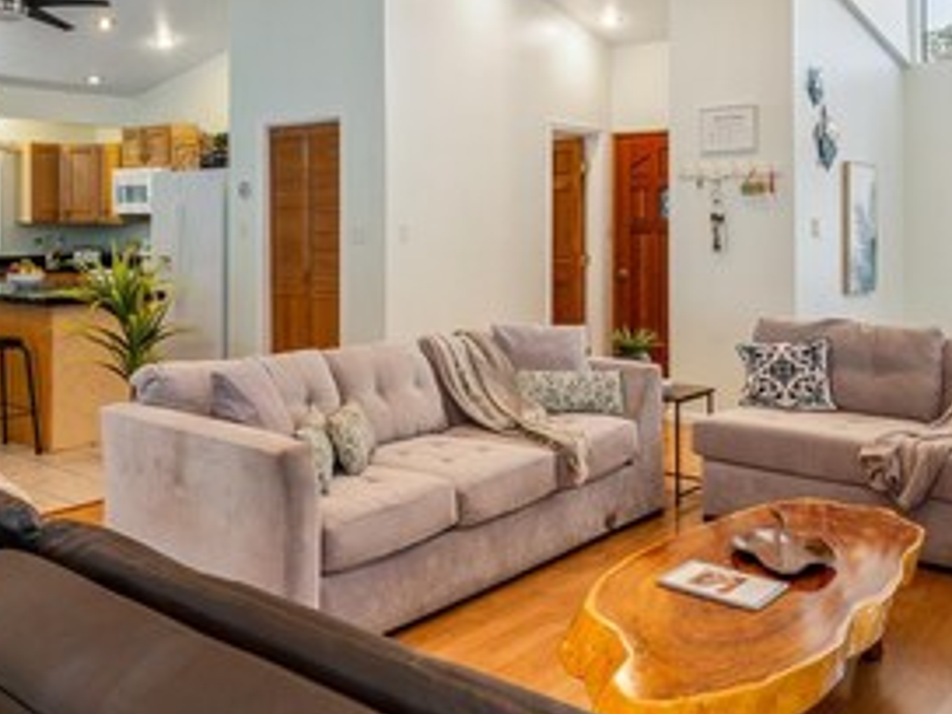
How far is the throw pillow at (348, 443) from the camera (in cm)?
349.0
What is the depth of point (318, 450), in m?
3.392
